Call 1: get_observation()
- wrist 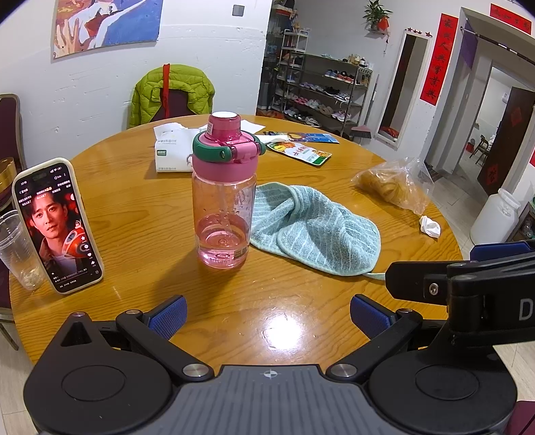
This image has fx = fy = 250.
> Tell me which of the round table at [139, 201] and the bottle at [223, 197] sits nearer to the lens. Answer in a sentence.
Checking the round table at [139, 201] against the bottle at [223, 197], the one with less depth is the bottle.
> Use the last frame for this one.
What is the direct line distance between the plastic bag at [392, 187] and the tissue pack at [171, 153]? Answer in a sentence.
The 3D distance between the plastic bag at [392, 187] and the tissue pack at [171, 153] comes to 0.480 m.
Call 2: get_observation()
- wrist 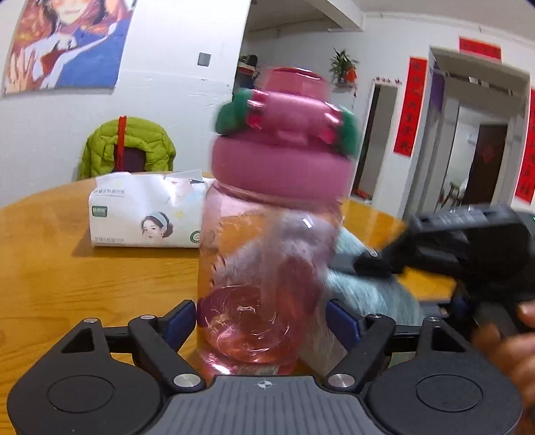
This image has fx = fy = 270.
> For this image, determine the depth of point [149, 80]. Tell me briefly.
The z-distance from the camera to point [149, 80] is 1.326 m.
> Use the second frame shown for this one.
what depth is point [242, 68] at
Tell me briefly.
The camera is separated from point [242, 68] by 3.608 m.
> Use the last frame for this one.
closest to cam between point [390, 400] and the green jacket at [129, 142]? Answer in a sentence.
Of the two, point [390, 400] and the green jacket at [129, 142], the one nearest the camera is point [390, 400].
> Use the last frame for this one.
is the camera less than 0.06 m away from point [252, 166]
No.
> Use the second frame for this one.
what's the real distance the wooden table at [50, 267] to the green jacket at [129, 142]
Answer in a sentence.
The green jacket at [129, 142] lies at a distance from the wooden table at [50, 267] of about 1.196 m.
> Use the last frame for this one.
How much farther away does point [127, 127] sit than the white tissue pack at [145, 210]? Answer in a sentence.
The range offset of point [127, 127] beyond the white tissue pack at [145, 210] is 0.923 m.
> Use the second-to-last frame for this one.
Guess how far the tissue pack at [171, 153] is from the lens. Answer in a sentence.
Along the camera's viewing axis, the tissue pack at [171, 153] is 0.480 m out.
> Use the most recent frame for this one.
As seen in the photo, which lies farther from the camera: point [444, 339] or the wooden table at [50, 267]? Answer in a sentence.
Of the pair point [444, 339] and the wooden table at [50, 267], the one farther out is the wooden table at [50, 267].
